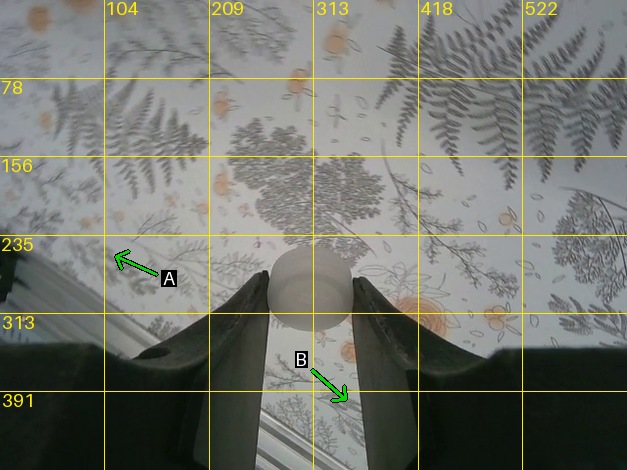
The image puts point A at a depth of 35.2 centimeters.
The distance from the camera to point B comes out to 31.1 centimeters.
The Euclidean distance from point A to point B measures 24.0 centimeters.
